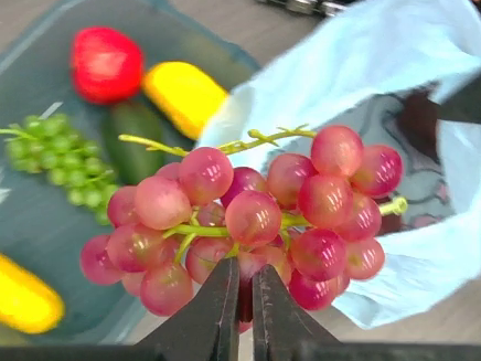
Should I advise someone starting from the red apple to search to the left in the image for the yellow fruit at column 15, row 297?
Yes.
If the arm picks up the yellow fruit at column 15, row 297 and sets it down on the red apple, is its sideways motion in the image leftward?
No.
